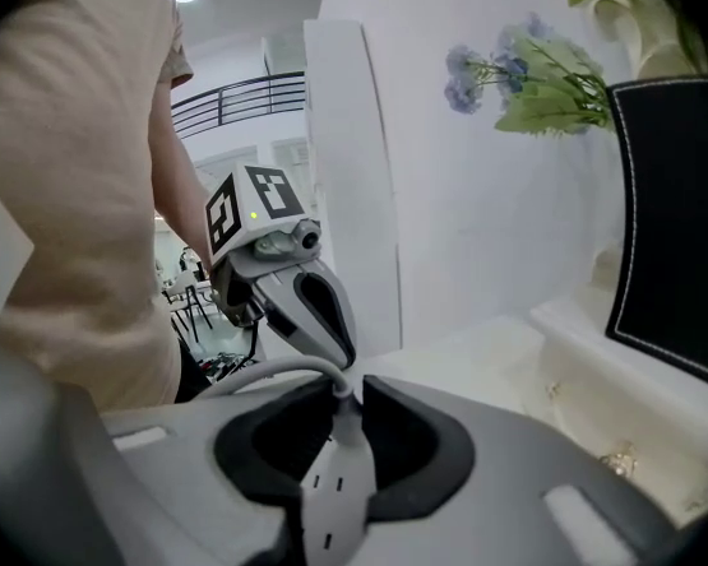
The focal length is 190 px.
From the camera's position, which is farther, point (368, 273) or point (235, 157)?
point (235, 157)

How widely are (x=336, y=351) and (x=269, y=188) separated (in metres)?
0.16

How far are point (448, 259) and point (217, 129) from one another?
3.71 m

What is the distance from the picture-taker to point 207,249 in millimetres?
178

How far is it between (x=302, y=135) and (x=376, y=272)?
8.995 ft

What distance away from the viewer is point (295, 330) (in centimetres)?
15.3

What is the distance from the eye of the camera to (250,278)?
14.7 cm

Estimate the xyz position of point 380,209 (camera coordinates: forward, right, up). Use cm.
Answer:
(71.4, 10.4, 28.3)

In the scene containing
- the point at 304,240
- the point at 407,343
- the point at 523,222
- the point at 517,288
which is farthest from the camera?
the point at 407,343

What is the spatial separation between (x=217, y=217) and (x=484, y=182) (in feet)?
1.34

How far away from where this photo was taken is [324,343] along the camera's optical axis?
0.509 ft

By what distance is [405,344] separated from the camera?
0.87 meters

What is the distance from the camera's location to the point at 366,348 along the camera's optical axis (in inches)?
35.11

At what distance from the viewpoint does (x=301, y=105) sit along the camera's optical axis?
225.5cm

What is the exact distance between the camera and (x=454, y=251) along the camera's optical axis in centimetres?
42.5

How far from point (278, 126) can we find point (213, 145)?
3.533ft

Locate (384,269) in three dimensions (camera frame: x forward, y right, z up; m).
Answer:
(0.787, 0.126, 0.055)

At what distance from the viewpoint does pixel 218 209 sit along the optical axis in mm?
143

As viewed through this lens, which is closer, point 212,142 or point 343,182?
point 343,182

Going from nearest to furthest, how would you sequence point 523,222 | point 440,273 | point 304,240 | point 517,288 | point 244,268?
point 244,268, point 304,240, point 523,222, point 517,288, point 440,273

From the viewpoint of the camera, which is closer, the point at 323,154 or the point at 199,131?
the point at 323,154

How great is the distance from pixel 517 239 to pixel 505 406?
9.88 inches

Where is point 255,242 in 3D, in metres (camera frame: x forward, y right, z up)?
(0.153, -0.084, 0.034)
